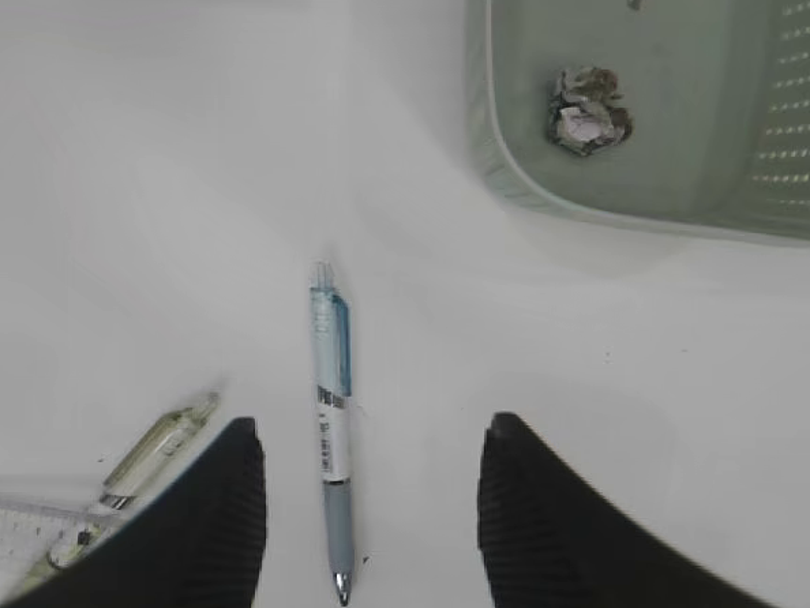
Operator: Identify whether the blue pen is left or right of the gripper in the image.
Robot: Left
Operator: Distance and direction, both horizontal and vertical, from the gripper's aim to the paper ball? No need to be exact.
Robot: 91 millimetres right, 28 millimetres up
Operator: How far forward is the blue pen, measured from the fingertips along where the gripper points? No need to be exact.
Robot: About 139 millimetres
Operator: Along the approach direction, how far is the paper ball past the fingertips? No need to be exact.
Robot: About 174 millimetres
